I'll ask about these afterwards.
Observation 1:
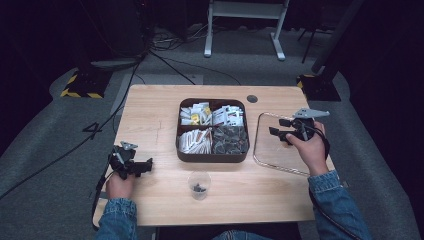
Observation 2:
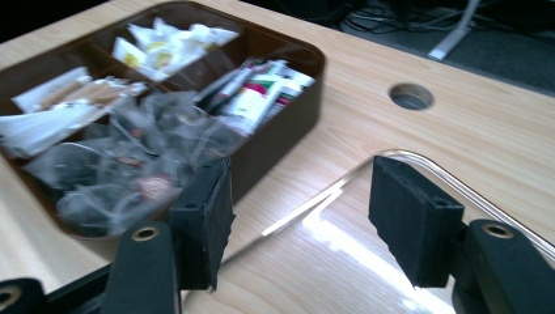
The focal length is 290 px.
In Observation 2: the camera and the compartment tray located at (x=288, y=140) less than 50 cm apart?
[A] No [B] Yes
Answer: B
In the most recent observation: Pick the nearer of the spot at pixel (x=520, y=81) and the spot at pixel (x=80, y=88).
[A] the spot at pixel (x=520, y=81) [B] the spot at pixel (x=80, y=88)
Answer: B
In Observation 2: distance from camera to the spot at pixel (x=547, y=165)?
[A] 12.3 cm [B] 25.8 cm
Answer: B
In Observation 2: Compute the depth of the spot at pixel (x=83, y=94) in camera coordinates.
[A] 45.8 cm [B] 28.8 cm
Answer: B
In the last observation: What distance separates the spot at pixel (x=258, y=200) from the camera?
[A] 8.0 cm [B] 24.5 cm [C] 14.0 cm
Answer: B
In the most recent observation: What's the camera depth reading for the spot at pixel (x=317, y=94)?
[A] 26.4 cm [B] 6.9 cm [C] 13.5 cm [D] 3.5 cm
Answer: A
